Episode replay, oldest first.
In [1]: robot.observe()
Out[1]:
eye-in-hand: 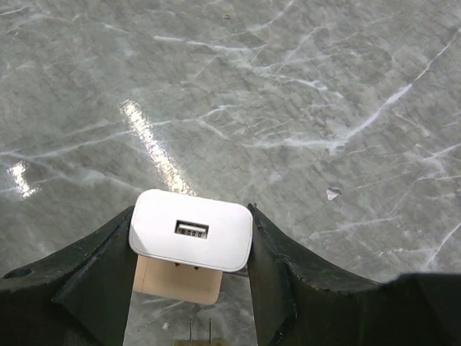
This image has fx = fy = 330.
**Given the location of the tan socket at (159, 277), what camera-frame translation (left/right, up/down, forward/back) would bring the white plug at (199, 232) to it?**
left: 2.3 cm, down: 3.5 cm, forward: 5.4 cm

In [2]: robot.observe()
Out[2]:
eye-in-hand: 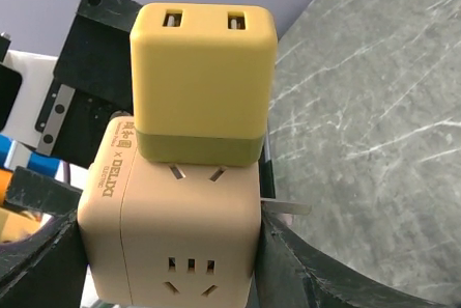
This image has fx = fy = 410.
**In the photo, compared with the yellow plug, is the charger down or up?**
down

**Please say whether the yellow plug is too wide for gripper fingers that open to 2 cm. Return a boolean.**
true

